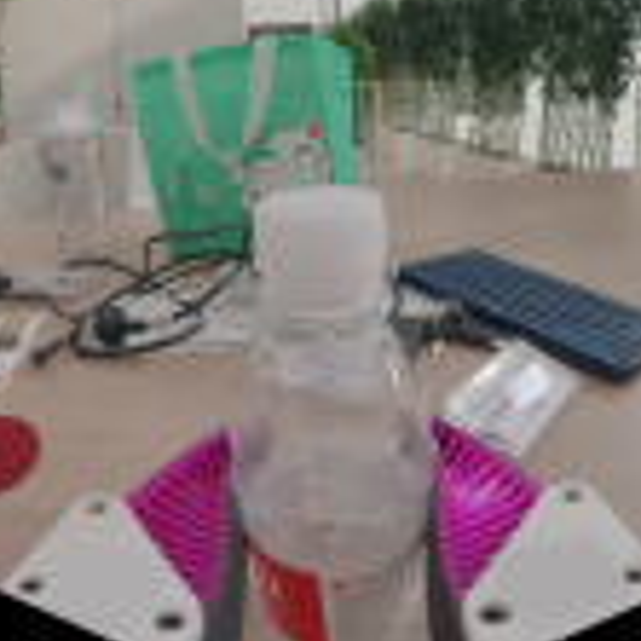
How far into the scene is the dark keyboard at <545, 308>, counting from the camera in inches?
15.9
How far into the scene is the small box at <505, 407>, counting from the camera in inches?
11.1
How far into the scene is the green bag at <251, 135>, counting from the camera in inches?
21.0
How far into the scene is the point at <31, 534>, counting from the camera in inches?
8.6
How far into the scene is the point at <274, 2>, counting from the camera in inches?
231.6
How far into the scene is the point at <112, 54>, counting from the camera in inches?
91.5
